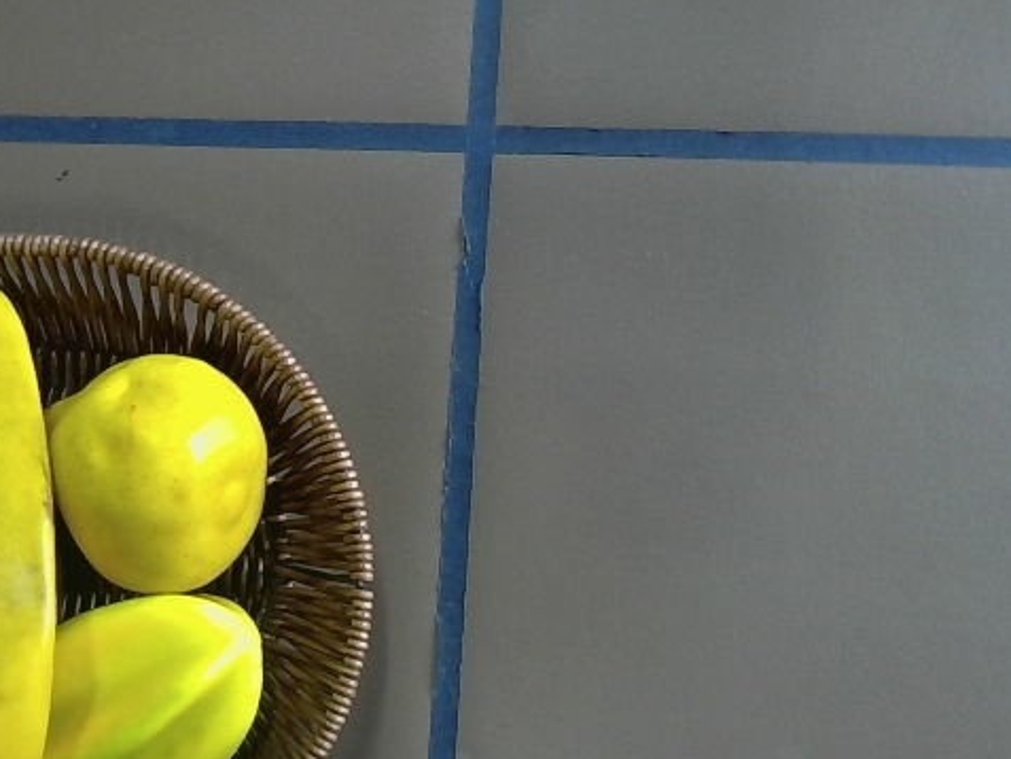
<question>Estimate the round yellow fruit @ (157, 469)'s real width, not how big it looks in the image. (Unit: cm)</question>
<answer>Somewhere near 6.6 cm.</answer>
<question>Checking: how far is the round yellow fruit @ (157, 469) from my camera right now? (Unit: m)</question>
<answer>0.290 m or so.</answer>
